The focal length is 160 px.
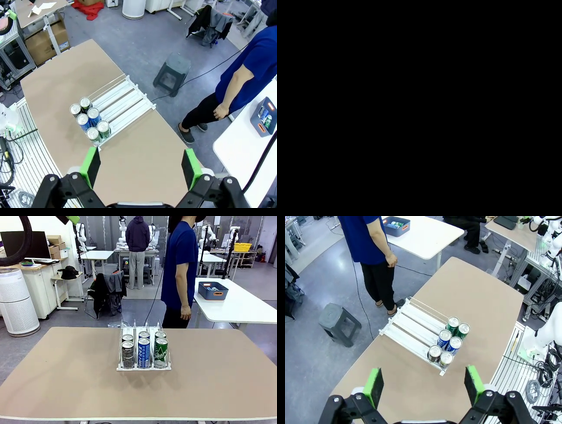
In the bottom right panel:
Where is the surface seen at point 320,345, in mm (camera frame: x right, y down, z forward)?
(-1356, 245, 1673)

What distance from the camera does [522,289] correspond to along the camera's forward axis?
5.797ft

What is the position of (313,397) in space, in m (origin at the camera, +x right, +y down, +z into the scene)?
(-1.359, 0.854, 1.381)

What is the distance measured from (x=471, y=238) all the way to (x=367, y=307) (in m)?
1.854

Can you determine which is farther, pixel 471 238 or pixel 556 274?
pixel 471 238

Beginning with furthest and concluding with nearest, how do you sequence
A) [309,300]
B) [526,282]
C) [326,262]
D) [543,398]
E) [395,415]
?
1. [326,262]
2. [309,300]
3. [526,282]
4. [543,398]
5. [395,415]

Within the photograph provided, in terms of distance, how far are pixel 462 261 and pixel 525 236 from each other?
35.58 inches

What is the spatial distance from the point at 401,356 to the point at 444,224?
1.206 meters

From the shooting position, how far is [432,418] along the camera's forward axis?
61.1 centimetres

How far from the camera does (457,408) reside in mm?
632

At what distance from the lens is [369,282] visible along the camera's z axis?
143.3 centimetres

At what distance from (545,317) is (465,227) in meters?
1.755

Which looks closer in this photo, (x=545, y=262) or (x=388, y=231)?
(x=388, y=231)

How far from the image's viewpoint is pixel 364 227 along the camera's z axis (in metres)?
0.796

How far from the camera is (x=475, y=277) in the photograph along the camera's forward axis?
960 millimetres

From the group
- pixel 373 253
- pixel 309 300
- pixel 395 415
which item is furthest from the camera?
pixel 309 300

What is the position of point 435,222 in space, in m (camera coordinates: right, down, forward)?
(0.087, -0.972, 1.230)

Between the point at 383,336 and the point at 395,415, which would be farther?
the point at 383,336

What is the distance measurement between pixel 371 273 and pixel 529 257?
5.346 feet

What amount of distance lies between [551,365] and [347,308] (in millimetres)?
2273

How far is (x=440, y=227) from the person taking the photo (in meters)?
1.182

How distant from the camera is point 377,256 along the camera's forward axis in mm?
1031

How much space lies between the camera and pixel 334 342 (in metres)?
1.705
